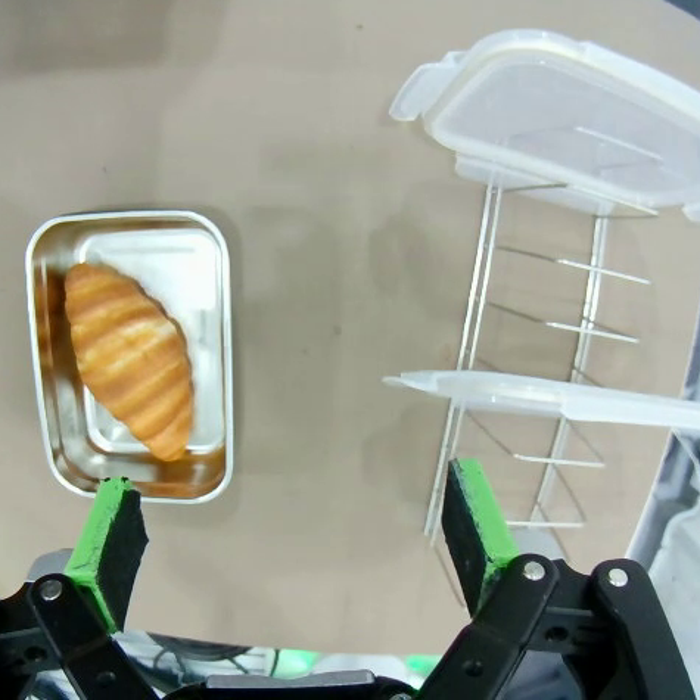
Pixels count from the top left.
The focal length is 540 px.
To reach the lid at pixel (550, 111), the golden croissant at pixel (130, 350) would have to move horizontally in the image, toward the right.
the depth move for the lid to reach the golden croissant, relative to the camera, is farther
For the golden croissant versus the lid in the camera frame, the vertical direction is down.
